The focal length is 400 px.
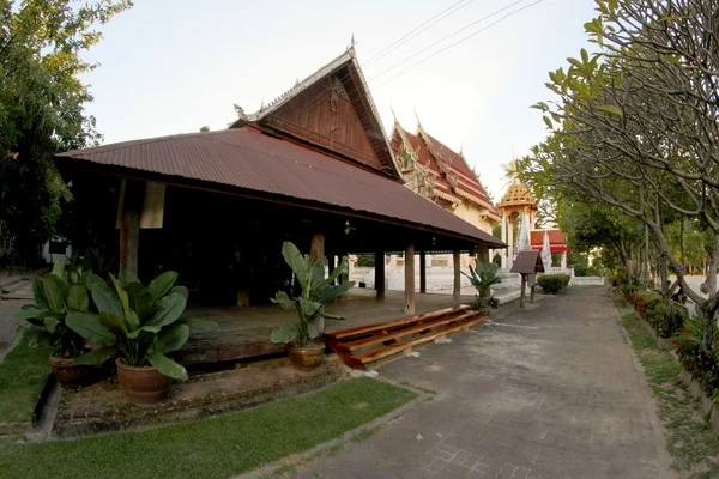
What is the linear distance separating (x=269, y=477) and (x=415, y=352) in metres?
5.08

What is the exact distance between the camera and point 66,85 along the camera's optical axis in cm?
1386

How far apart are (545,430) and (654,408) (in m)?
1.79

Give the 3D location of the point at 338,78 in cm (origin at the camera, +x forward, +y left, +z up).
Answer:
(1221, 64, 495)

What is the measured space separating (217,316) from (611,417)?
22.8ft

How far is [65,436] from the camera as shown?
3.68m

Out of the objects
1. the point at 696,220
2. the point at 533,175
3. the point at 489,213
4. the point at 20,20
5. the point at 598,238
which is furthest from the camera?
the point at 489,213

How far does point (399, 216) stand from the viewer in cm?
813

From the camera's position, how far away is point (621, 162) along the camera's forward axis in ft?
22.8

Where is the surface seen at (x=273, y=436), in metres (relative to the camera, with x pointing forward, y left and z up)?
(3.96, 0.85, -1.97)

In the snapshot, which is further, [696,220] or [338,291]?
[696,220]

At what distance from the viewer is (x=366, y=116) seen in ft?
43.0

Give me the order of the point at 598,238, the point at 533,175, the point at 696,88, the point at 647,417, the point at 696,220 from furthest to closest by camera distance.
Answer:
the point at 598,238, the point at 696,220, the point at 533,175, the point at 647,417, the point at 696,88

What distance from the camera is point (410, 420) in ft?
15.0

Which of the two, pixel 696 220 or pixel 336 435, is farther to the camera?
pixel 696 220

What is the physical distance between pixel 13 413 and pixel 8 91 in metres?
10.2

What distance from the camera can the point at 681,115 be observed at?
175 inches

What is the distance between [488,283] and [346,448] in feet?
33.2

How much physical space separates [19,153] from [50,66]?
4771 mm

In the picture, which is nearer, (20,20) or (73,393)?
(73,393)

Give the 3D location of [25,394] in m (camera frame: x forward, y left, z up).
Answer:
(4.44, 3.73, -1.73)

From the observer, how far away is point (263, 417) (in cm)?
439

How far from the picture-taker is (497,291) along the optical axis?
20562mm
